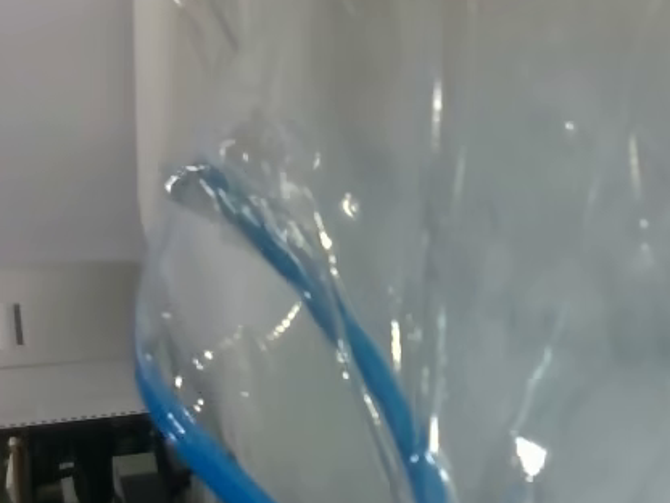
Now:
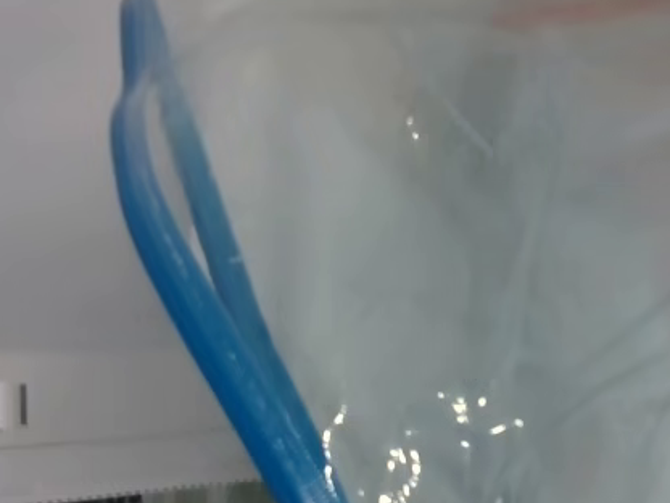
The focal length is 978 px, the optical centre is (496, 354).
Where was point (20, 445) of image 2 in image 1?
[18, 365]
